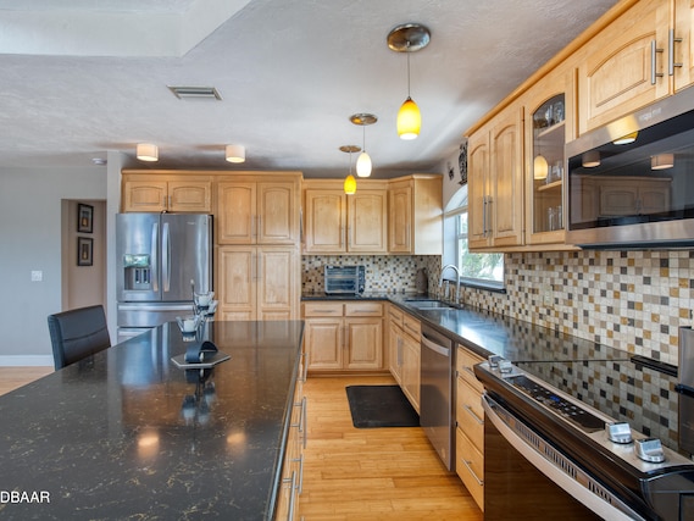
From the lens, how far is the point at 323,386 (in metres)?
3.88

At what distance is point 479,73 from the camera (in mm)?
2167

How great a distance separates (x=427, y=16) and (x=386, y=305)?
115 inches

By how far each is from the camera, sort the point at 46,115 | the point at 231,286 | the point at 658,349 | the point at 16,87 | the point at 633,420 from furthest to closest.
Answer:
the point at 231,286 → the point at 46,115 → the point at 16,87 → the point at 658,349 → the point at 633,420

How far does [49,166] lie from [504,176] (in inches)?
198

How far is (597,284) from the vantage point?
187 centimetres

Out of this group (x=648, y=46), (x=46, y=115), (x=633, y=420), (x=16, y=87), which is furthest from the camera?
(x=46, y=115)

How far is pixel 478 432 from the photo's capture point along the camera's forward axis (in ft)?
5.95

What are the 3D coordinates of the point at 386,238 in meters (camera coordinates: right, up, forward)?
(0.45, 0.25, 4.40)

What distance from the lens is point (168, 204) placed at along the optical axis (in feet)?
12.8

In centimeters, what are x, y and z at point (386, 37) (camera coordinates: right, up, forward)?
(18, 104, 178)

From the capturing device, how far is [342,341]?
4.13m

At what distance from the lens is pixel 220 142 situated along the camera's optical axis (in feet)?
11.4

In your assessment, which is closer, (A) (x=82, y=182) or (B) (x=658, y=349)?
(B) (x=658, y=349)

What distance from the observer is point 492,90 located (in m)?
2.39

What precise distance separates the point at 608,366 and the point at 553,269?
85 cm

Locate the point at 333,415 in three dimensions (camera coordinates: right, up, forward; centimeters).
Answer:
(-11, -128, 314)

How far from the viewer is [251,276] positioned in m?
3.99

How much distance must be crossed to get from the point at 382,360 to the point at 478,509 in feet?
7.15

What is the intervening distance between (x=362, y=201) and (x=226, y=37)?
273 cm

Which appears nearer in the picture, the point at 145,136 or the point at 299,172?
the point at 145,136

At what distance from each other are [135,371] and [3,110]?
2596 millimetres

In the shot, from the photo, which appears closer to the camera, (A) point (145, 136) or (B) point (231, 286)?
(A) point (145, 136)
